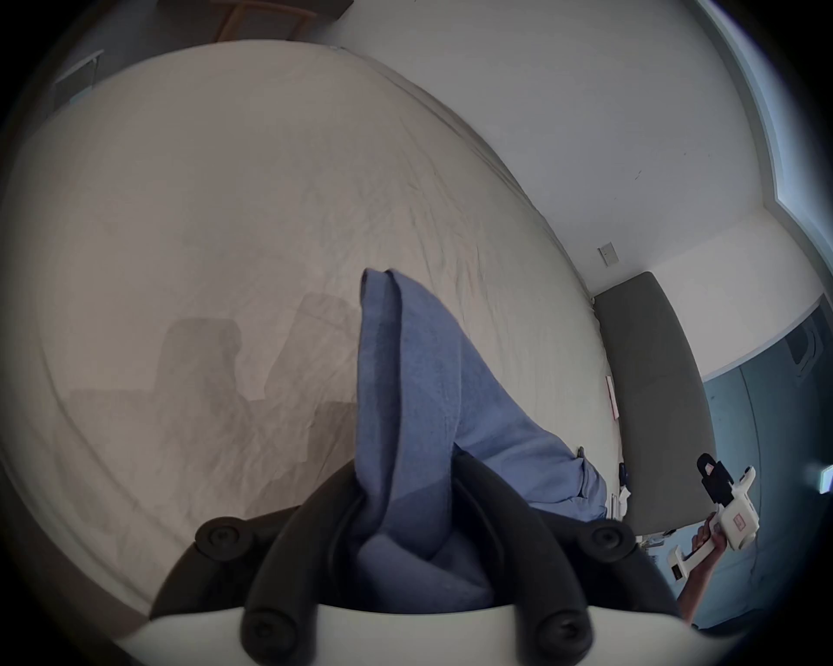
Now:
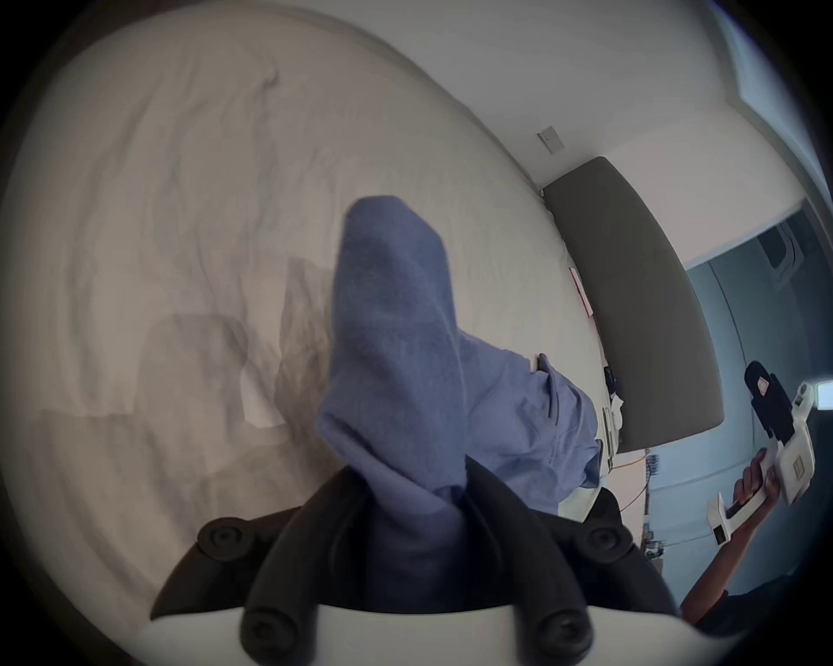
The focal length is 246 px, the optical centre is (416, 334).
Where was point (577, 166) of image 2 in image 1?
[626, 278]
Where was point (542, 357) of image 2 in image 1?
[580, 449]
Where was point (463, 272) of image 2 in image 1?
[556, 398]
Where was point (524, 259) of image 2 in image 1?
[580, 380]
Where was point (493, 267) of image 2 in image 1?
[566, 391]
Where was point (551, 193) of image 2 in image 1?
[601, 302]
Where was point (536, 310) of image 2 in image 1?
[582, 418]
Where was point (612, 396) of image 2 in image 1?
[622, 487]
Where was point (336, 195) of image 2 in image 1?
[520, 357]
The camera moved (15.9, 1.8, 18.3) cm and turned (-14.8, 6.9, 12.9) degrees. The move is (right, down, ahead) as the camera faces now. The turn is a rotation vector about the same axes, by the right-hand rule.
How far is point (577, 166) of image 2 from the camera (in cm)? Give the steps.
In image 1: (626, 278)
Lens distortion: too large to triangulate
Depth ≈ 105.6 cm
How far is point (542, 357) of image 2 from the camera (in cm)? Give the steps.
In image 1: (580, 449)
Lens distortion: too large to triangulate
Depth ≈ 29.7 cm
